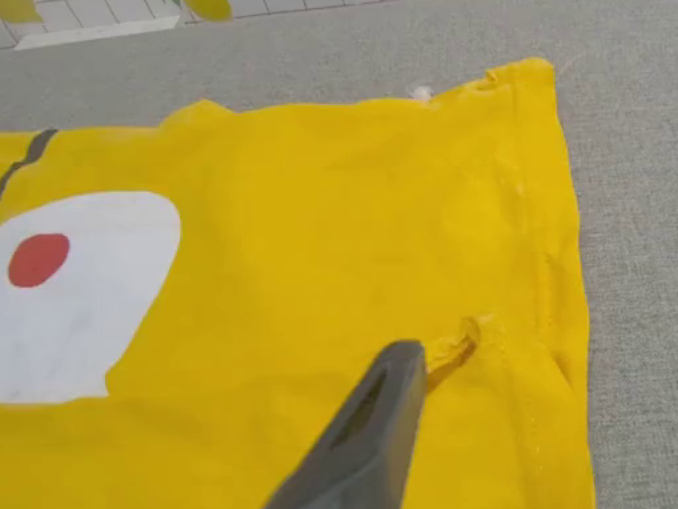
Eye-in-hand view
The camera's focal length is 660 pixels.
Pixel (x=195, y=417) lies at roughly 7.9 inches from the camera.
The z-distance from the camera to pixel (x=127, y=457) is 7.9 inches.
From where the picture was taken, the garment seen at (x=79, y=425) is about 8.4 inches away.
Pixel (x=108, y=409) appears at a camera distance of 8.4 inches.
